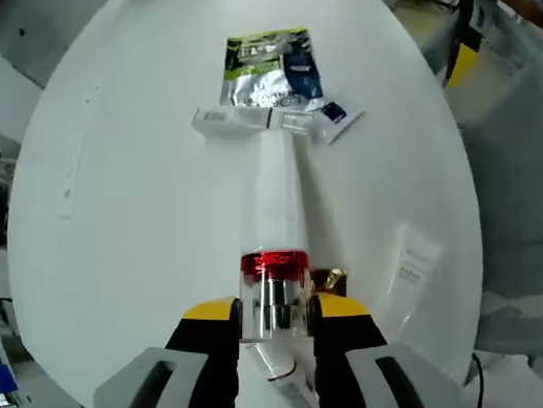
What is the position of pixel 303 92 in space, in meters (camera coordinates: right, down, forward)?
(0.036, -0.123, 0.223)

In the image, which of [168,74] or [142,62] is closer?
[168,74]

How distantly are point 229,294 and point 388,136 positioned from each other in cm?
22.7

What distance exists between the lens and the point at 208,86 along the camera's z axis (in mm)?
249

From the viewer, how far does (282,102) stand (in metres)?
0.225

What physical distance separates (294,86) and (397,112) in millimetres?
123

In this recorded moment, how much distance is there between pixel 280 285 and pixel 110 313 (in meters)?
0.263

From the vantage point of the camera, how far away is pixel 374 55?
22.5 centimetres

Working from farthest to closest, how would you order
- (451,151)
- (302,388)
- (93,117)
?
(93,117) → (451,151) → (302,388)

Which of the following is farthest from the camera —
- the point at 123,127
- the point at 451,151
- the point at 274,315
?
the point at 123,127

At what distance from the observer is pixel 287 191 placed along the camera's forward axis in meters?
0.145

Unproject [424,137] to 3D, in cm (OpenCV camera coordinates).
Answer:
(17.0, -7.3, 19.7)

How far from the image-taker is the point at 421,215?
185 millimetres

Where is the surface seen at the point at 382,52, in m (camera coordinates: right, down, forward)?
(0.153, -0.206, 0.225)

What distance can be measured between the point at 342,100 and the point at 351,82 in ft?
0.107

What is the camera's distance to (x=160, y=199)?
8.98 inches

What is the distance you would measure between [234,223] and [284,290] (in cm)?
11.1

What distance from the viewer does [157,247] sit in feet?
0.717

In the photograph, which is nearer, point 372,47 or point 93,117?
point 372,47

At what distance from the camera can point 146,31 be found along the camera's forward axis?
0.323m

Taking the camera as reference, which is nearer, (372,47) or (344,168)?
(344,168)

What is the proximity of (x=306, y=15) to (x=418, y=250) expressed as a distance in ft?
1.197

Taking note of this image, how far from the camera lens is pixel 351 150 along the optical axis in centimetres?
20.7
